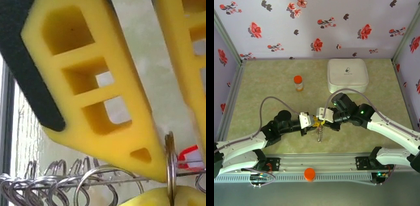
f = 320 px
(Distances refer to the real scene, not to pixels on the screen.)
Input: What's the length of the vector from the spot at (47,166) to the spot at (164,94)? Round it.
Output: ~5 inches.
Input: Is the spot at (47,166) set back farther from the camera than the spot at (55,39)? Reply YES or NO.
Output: YES.
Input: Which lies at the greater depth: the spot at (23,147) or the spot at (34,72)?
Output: The spot at (23,147).
